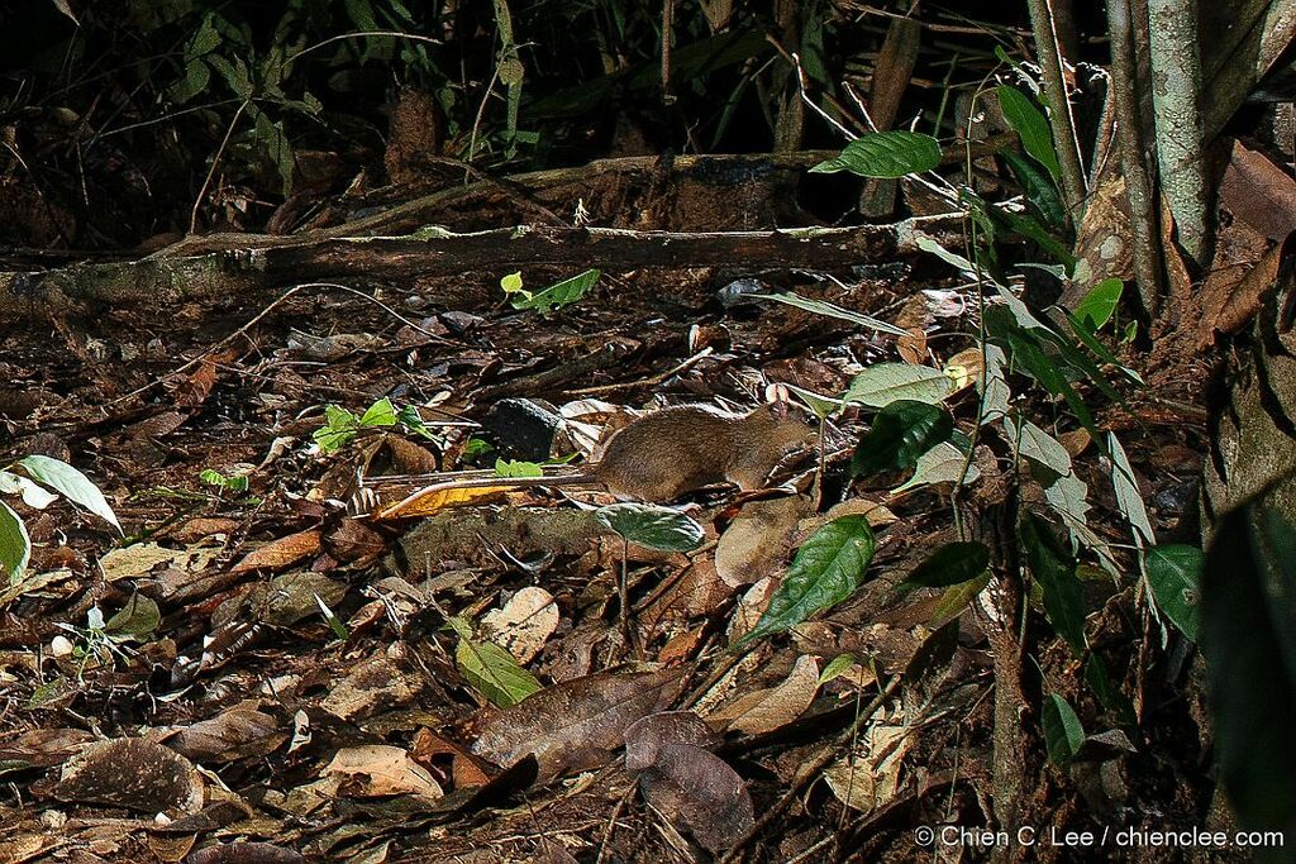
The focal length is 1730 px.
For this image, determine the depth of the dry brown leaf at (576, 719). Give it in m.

1.125

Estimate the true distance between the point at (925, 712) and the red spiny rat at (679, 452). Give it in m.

0.392

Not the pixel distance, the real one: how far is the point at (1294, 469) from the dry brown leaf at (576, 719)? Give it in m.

0.473

